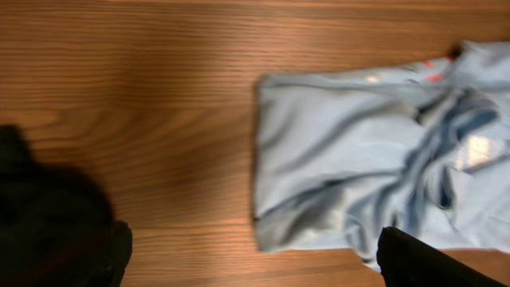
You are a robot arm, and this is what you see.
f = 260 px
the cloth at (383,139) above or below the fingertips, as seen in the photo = above
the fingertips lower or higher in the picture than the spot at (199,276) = higher
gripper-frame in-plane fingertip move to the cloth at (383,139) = right by 14 cm; down by 5 cm
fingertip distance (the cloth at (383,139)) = 23 cm
